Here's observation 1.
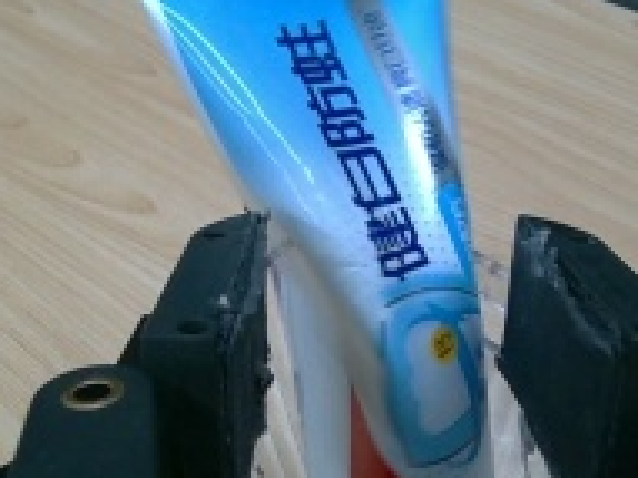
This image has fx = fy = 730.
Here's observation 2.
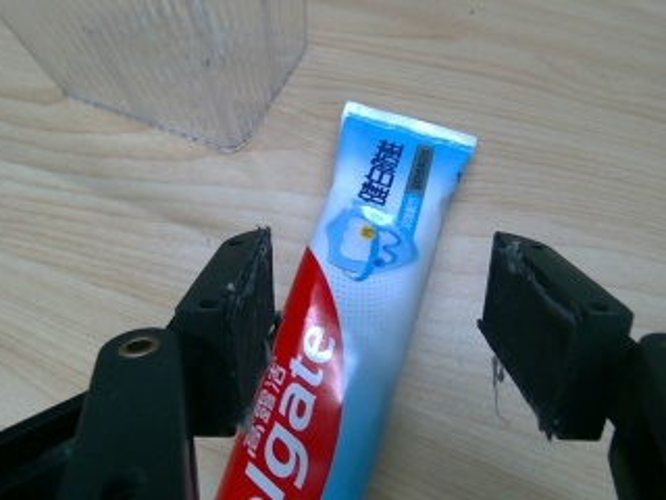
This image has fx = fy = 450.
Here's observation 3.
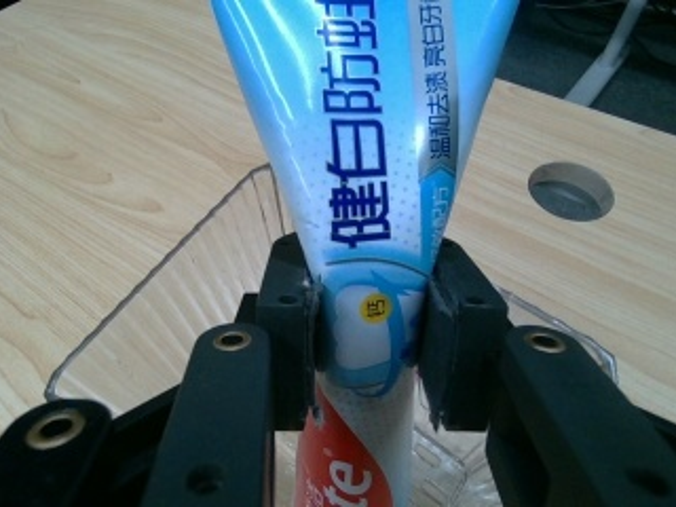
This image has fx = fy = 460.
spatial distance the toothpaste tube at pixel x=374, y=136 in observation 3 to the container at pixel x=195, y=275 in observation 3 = 191 mm.
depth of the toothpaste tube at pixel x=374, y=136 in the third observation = 84 mm.
